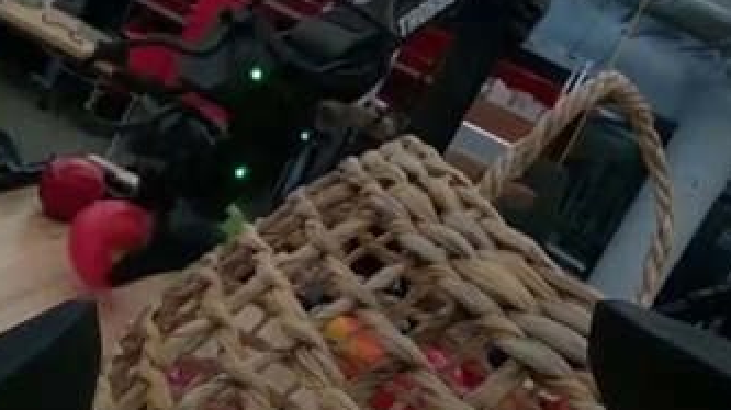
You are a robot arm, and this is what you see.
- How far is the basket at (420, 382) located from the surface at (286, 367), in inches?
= 1.3
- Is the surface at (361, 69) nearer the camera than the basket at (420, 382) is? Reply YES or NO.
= NO
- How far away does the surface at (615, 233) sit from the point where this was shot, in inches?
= 182.4
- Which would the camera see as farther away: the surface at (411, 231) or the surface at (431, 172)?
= surface at (431, 172)
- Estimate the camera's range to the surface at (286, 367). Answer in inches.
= 6.8
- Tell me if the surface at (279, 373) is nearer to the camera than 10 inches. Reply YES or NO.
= YES
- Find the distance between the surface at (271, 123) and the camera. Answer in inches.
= 21.1
